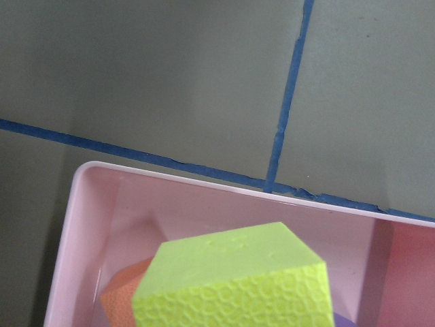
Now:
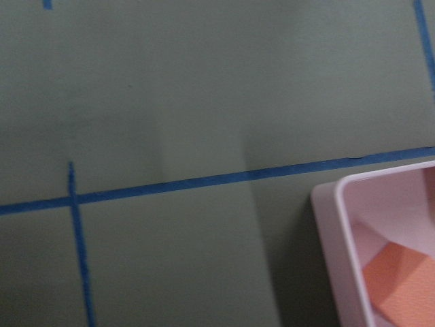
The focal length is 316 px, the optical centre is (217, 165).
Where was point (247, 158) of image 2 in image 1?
[73, 121]
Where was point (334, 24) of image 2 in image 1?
[209, 29]
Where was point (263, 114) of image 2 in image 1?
[105, 86]
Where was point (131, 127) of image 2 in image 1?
out of view
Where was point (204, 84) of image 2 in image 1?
[60, 33]
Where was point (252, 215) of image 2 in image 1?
[55, 178]
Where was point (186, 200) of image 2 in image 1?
out of view
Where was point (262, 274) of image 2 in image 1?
[41, 237]
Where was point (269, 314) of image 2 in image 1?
[34, 277]
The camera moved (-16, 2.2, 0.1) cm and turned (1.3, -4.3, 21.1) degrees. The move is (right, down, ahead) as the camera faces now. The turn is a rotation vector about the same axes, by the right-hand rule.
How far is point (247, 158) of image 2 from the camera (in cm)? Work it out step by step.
Same point in image 1: (73, 121)
Lens distortion: small
With the camera's turn undone = (73, 121) rotated by (-1.3, 4.3, -21.1) degrees = (96, 178)
Parallax in x = 96 − 247 = -151 px
Pixels from centre = 96 − 217 = -121 px
Depth = (focal length × move right − pixels from centre × move ahead) / parallax = (316 × (-16) − (-121) × 0.1) / (-151) = (-5056 − (-12.1)) / (-151) = -5043.9 / (-151) = 33.4 cm
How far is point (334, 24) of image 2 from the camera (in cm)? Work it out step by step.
Same point in image 1: (209, 29)
Lens distortion: small
With the camera's turn undone = (209, 29) rotated by (-1.3, 4.3, -21.1) degrees = (186, 45)
Parallax in x = 186 − 334 = -148 px
Pixels from centre = 186 − 217 = -31 px
Depth = (focal length × move right − pixels from centre × move ahead) / parallax = (316 × (-16) − (-31) × 0.1) / (-148) = (-5056 − (-3.1)) / (-148) = -5052.9 / (-148) = 34.1 cm
